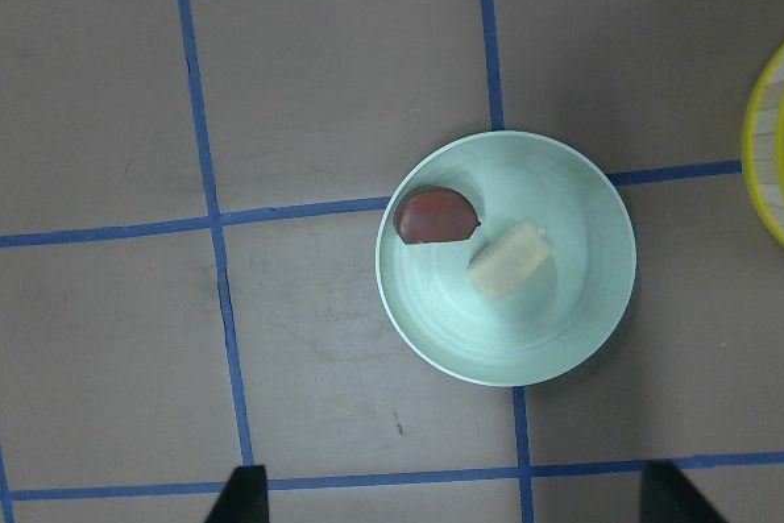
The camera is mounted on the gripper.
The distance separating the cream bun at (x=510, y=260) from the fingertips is 33 centimetres.
